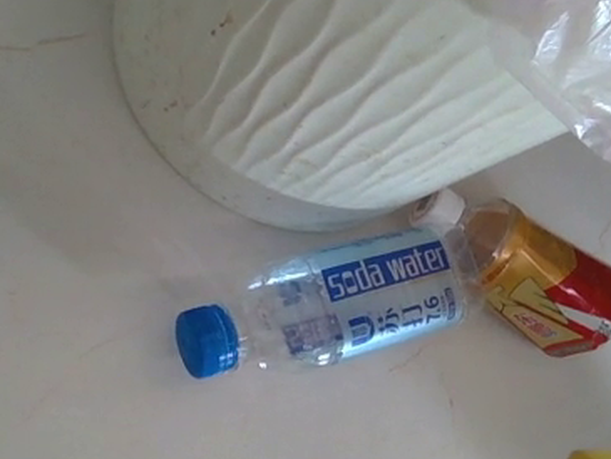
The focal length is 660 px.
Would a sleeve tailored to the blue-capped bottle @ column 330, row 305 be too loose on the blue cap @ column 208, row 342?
yes

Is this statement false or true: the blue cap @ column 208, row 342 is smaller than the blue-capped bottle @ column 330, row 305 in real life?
true

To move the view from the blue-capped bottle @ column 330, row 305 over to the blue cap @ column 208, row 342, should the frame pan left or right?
left

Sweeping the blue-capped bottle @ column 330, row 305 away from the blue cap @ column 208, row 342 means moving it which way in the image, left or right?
right

